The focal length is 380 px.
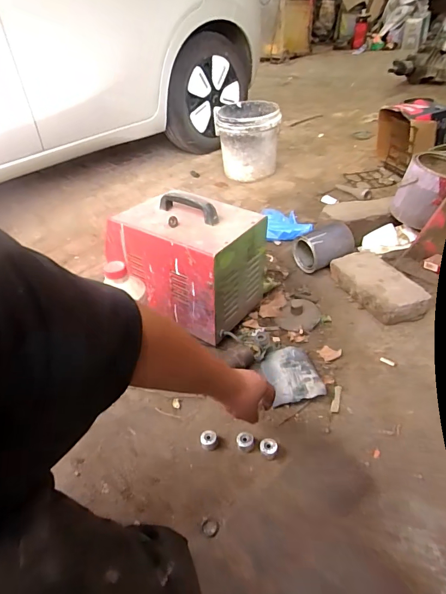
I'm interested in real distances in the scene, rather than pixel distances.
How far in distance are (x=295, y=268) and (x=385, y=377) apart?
0.419 metres

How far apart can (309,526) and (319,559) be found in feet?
0.144

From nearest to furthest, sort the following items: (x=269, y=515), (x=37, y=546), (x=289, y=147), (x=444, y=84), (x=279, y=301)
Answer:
(x=37, y=546), (x=269, y=515), (x=279, y=301), (x=289, y=147), (x=444, y=84)

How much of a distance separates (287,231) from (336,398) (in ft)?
1.931

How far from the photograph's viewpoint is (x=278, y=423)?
28.33 inches

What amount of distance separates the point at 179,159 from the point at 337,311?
1350mm

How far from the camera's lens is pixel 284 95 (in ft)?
8.612

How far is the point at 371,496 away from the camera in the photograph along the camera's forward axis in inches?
23.70

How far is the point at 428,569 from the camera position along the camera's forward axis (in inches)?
20.32

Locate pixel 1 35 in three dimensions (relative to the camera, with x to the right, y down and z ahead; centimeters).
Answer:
(-64.6, -76.2, 111.7)

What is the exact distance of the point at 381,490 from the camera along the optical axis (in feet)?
2.002

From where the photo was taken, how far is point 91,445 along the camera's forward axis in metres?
0.724

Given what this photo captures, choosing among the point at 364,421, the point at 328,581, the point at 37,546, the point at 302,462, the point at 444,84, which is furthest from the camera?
the point at 444,84

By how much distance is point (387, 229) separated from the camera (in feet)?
3.477

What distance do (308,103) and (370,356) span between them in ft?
6.784

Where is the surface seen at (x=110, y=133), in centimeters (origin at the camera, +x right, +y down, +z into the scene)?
(-45.5, -66.3, 155.4)

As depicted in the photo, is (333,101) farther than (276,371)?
Yes

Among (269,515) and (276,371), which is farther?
(276,371)

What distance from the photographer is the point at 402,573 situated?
1.685 ft

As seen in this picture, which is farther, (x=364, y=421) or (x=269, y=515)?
(x=364, y=421)

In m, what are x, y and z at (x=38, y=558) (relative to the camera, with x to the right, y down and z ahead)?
(-0.101, 0.143, 0.209)

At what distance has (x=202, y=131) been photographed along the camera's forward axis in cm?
186.1

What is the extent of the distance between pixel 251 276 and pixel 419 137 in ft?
2.902
